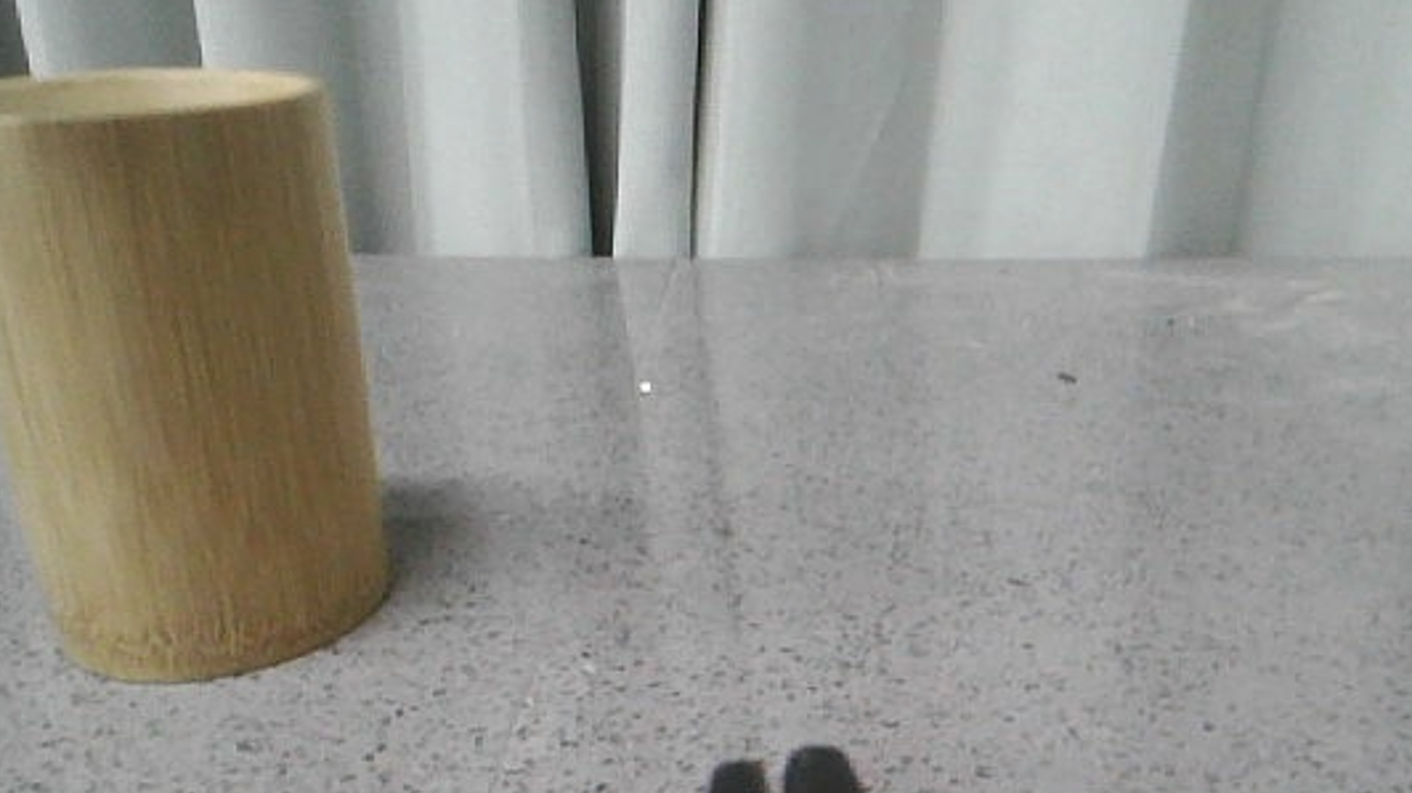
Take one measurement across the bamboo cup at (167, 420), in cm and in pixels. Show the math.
Actual size ≈ 14.5 cm
Edge pixels: (120, 72), (202, 676)
Apparent size = √((202 - 120)² + (676 - 72)²) = 610 px
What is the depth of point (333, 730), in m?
0.28
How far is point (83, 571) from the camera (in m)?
0.29
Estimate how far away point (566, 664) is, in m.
0.31
